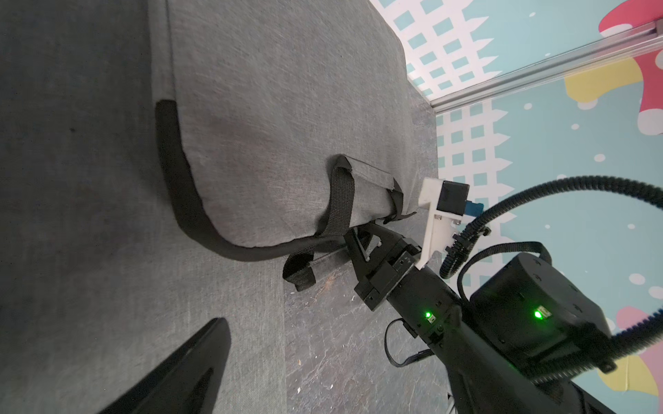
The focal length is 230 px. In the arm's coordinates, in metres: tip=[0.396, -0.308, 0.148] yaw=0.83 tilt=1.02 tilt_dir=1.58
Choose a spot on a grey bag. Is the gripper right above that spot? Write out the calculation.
Grey bag: at (286, 98)
Spot straight below the gripper: (229, 298)
Gap right in the image ≈ 0.012 m
Gap up in the image ≈ 0.123 m
Image right, in the arm's axes = (cos(yaw), sin(yaw)) = (cos(0.83), sin(0.83)) = (0.675, 0.738)
Image up, in the arm's axes = (-sin(yaw), cos(yaw)) = (-0.738, 0.675)
Move = gap right · image right + gap up · image up = 0.012 · (0.675, 0.738) + 0.123 · (-0.738, 0.675) = (-0.083, 0.092) m
Target = tip + move = (0.396, -0.308) + (-0.083, 0.092) = (0.313, -0.216) m
Distance to move = √((-0.083)² + 0.092²) = 0.124 m
Lined up (within 0.02 m)? 0.124 ≥ 0.02, so no
